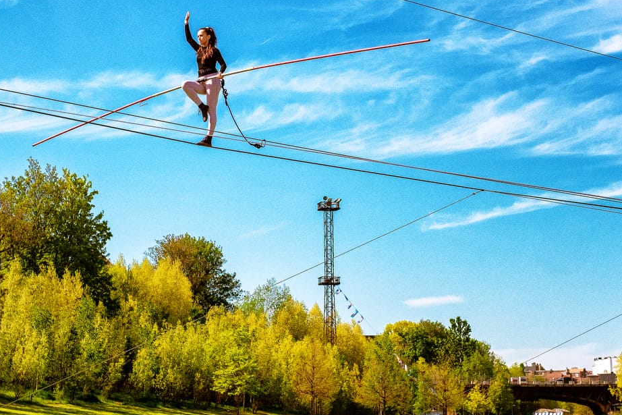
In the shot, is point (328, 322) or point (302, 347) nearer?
point (302, 347)

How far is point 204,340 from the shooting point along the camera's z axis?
62.3 metres

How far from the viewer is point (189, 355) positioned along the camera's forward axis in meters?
57.7

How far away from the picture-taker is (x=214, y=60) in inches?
523

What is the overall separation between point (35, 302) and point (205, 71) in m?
42.4

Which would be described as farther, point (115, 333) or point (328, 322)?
point (328, 322)

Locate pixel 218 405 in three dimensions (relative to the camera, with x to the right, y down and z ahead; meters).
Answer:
(-7.60, 16.22, 62.32)

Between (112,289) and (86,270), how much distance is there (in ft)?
13.6

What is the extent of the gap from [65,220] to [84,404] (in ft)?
59.0

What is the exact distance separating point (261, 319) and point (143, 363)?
71.1ft

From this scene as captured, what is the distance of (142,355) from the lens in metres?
54.8

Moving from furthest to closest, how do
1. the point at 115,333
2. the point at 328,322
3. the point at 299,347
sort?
the point at 328,322
the point at 299,347
the point at 115,333

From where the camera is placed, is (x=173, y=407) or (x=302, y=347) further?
(x=302, y=347)

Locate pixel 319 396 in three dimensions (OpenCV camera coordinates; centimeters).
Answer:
(73, 1611, 6447)

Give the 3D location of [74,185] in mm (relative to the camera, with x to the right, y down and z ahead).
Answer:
(-19555, -1849, 62952)

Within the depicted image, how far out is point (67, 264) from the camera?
60.6 m

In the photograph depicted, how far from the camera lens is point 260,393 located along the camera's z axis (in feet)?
204

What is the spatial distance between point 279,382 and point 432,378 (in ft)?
61.5

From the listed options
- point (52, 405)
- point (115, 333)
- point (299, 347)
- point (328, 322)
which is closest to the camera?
point (52, 405)

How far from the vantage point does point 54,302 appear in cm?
5383

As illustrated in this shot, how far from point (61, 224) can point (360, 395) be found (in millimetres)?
30605

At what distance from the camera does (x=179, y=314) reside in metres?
70.5

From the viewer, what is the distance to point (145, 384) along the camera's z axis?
5459cm
